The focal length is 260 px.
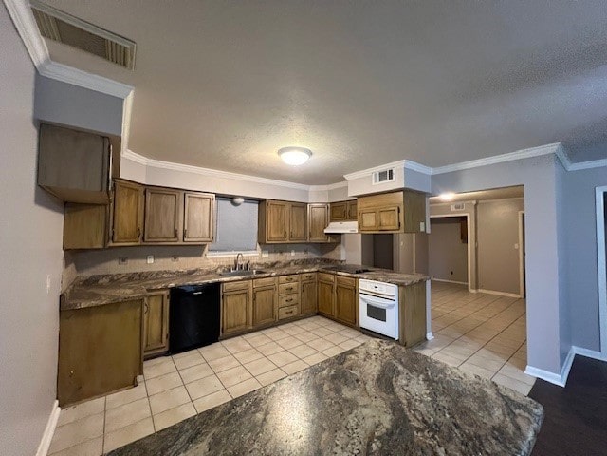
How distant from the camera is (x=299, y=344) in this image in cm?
363

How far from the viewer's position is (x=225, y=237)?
179 inches

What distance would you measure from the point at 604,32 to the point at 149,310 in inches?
173

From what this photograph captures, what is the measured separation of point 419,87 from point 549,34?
0.66m

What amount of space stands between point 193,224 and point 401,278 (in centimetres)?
321

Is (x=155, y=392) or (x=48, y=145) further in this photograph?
(x=155, y=392)

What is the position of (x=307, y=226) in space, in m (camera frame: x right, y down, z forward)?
(0.09, -0.03, 5.23)

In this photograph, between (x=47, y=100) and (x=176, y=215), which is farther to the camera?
(x=176, y=215)

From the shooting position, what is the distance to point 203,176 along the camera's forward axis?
402cm

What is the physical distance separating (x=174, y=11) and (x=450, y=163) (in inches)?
141

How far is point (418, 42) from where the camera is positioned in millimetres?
1386

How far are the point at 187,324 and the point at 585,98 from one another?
454 cm

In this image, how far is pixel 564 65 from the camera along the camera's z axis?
155 cm

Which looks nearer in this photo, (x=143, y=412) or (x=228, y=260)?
(x=143, y=412)

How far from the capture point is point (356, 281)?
4141 mm

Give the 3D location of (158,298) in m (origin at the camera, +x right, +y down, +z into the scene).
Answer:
(-1.82, 0.89, 3.22)

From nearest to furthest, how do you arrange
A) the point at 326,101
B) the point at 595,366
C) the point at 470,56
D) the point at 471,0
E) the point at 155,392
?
the point at 471,0
the point at 470,56
the point at 326,101
the point at 155,392
the point at 595,366

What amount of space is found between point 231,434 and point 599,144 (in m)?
4.29

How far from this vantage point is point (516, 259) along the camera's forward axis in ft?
20.9

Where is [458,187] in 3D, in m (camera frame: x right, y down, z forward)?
(2.20, -0.57, 3.63)

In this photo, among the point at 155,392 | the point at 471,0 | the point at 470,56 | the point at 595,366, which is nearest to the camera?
the point at 471,0

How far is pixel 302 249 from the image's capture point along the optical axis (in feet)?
18.2

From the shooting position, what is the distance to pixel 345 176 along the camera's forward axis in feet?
14.2
